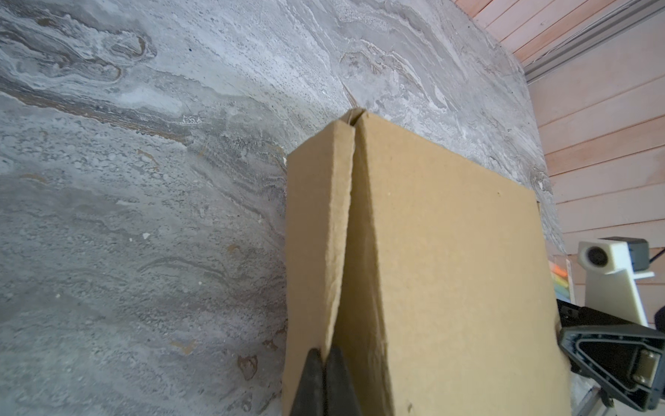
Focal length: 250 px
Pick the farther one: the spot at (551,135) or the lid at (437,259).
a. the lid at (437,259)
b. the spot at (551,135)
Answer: b
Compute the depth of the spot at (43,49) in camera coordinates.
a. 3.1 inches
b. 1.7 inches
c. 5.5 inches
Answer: c
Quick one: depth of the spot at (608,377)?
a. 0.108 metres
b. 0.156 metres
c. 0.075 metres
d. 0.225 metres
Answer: d
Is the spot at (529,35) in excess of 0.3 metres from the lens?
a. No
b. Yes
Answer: b
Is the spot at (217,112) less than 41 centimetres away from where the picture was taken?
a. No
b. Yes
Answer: b
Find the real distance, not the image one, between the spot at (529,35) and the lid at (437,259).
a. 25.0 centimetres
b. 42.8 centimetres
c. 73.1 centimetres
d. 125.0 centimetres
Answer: c
